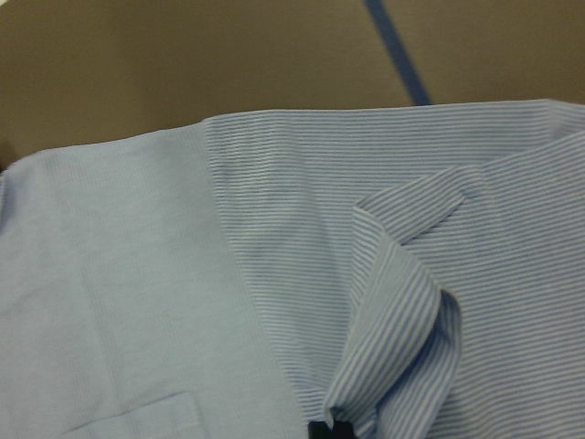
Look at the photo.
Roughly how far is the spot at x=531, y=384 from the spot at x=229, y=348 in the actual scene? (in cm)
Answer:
17.1
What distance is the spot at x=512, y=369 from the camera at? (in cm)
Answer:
22.9
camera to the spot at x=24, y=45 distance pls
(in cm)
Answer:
34.4
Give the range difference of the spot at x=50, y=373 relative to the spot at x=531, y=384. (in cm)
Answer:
8.9
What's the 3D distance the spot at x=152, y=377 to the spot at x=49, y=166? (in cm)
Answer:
17.9
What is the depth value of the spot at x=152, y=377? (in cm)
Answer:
28.9
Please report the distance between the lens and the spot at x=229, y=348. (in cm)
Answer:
26.3
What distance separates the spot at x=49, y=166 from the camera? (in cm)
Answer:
32.7
